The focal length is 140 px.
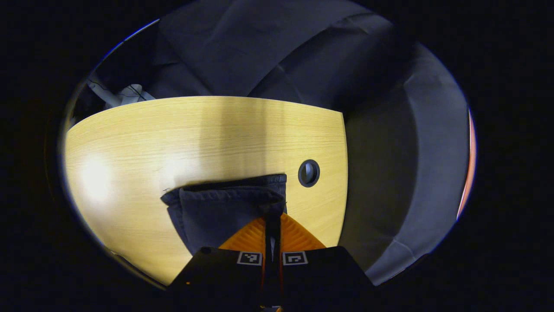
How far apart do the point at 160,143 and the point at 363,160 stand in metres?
0.40

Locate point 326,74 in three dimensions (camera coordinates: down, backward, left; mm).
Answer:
(-270, -304, -142)

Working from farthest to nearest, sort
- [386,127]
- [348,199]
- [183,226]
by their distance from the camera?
[348,199] > [386,127] > [183,226]

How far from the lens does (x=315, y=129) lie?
273 mm

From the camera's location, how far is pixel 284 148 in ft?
0.78

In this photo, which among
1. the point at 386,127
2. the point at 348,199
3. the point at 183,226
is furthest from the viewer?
the point at 348,199

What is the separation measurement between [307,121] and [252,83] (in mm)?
378

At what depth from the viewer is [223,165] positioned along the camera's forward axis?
18.7 cm

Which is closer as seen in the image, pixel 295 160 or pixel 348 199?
pixel 295 160

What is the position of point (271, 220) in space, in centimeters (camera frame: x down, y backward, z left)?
(6.8, -12.2, 0.5)

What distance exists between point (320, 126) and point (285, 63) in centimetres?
27.9

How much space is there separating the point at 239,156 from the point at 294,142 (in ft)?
0.34

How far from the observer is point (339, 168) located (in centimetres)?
31.7

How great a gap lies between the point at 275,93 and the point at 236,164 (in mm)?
395

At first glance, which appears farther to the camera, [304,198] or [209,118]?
[304,198]

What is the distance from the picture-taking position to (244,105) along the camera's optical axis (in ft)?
0.65

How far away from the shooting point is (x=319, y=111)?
0.921 ft

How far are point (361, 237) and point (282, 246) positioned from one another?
0.34 metres

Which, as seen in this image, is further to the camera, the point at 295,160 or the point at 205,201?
the point at 295,160

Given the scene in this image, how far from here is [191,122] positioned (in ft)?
0.53

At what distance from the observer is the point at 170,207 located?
13.9cm

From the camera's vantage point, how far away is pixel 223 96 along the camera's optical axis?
18.1 cm

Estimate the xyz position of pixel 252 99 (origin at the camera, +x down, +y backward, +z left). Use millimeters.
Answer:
(-110, -205, 40)
